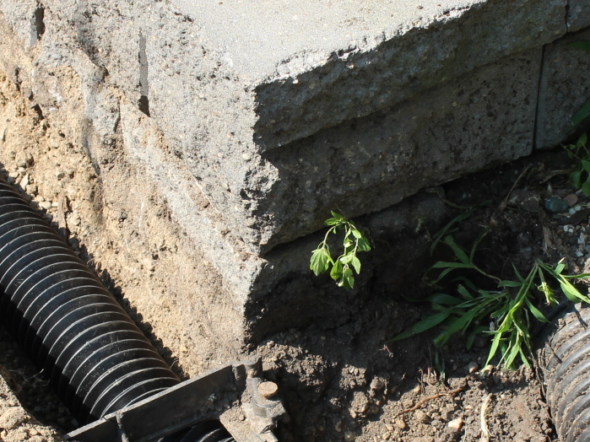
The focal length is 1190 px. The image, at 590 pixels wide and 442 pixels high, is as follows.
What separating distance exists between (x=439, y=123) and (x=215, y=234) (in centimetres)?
71

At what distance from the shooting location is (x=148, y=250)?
3.83 metres

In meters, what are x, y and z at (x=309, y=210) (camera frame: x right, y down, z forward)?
(0.04, -0.03, 3.21)

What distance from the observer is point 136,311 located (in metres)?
3.93

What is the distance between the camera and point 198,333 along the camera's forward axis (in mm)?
3672

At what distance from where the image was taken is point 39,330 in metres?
3.62

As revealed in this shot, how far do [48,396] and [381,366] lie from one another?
104 centimetres

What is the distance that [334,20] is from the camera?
3004mm

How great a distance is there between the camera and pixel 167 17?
315 cm

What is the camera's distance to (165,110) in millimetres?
3381

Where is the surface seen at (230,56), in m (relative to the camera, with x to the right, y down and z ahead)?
(-0.15, -0.40, 2.92)

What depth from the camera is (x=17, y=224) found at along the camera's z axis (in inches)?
151

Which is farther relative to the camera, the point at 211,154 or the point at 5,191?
the point at 5,191

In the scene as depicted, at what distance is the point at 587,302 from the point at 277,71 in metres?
1.19

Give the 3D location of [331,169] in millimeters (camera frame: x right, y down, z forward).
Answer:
(97, -136, 3163)

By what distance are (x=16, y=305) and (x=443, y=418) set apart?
1357 millimetres

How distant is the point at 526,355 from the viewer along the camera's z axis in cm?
348

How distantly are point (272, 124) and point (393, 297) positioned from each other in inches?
35.0

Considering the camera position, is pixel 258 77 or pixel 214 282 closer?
pixel 258 77

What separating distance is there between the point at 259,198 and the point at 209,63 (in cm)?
37
